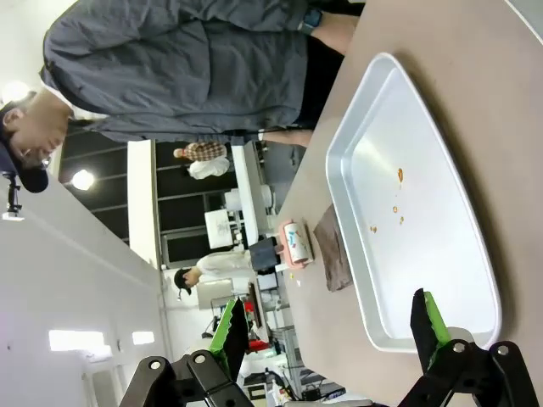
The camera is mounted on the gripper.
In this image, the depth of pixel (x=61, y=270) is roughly 232 cm.
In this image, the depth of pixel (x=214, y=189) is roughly 634 cm.
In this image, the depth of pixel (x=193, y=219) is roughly 620 cm.
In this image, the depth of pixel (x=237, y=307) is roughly 12 cm.
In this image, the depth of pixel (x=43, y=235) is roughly 212 cm.
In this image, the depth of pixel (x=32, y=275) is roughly 184 cm.
